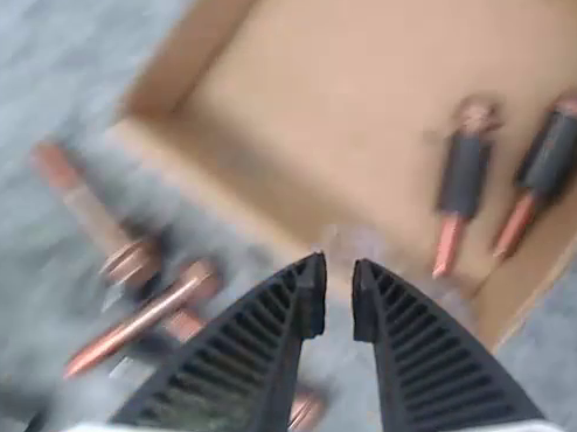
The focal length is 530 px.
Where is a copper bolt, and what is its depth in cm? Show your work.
Position in the image: (131, 265)
Endpoints: (35, 164), (148, 280)
Size in the image = sqrt((148 - 35)^2 + (280 - 164)^2) = 162 px
True size: about 7.5 cm
Distance = focal length * true size / size in the image = 530 * 7.5 / 162 = 24.5 cm
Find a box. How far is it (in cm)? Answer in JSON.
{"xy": [294, 104], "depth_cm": 24.6}
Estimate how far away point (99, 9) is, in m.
0.246
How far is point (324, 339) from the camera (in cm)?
24.0
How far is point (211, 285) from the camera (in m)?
0.238
